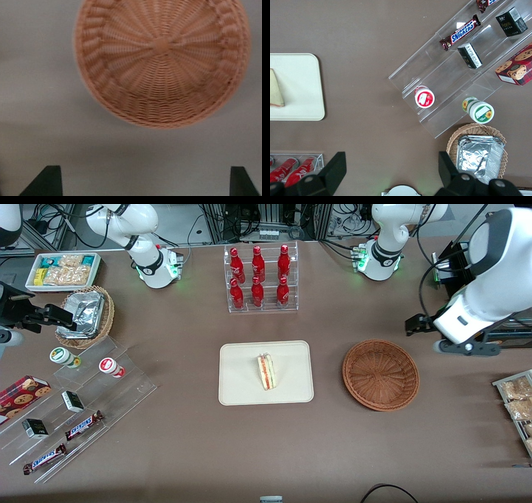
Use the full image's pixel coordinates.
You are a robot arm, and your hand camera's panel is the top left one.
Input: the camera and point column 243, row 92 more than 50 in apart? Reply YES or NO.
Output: NO
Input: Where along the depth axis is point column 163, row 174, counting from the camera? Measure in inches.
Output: 24.4 in
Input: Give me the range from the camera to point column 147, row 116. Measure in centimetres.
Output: 53.0 cm
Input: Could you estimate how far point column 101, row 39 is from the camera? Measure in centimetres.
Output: 51.7 cm
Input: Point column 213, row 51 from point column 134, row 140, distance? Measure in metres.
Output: 0.240 m
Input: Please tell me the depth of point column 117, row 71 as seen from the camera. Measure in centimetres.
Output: 54.0 cm
